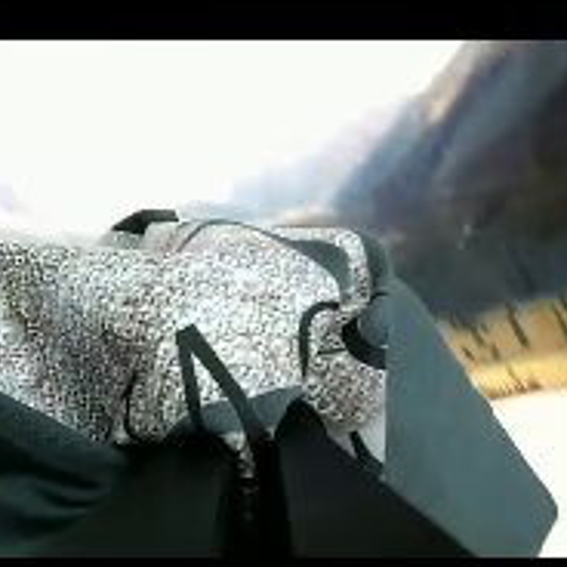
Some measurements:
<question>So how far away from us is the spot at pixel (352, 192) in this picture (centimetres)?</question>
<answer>It's about 68.4 cm away.</answer>
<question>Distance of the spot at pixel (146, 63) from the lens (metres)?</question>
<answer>Maybe 0.672 m.</answer>
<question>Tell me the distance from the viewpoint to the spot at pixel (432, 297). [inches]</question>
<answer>Approximately 26.3 in.</answer>
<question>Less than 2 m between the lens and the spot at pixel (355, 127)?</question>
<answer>Yes</answer>
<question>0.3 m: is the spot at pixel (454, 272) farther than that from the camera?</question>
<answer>Yes</answer>
